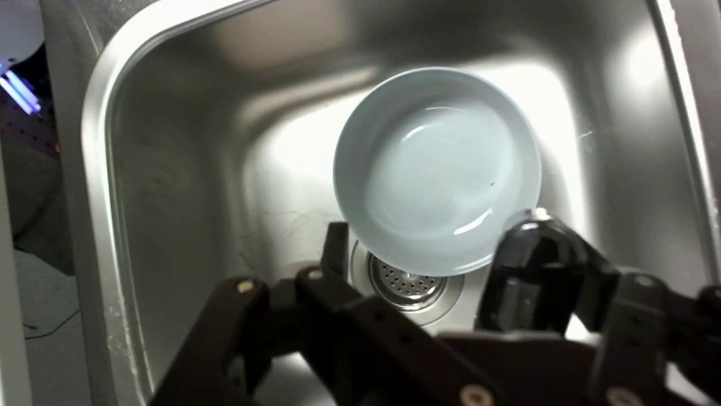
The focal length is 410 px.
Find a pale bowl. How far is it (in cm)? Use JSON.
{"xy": [439, 163], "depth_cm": 43.0}
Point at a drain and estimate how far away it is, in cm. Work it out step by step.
Pixel: (409, 285)
Edge pixels: (368, 276), (438, 299)
Size in pixels = sqrt((438 - 368)**2 + (299 - 276)**2) = 74 px
True size ~ 7.9 cm
Depth = focal length * true size / size in pixels = 410 * 7.9 / 74 = 43.8 cm
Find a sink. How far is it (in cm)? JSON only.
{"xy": [94, 135], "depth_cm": 34.9}
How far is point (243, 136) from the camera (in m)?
0.467
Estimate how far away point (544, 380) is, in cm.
8.4
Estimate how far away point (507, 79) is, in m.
0.410
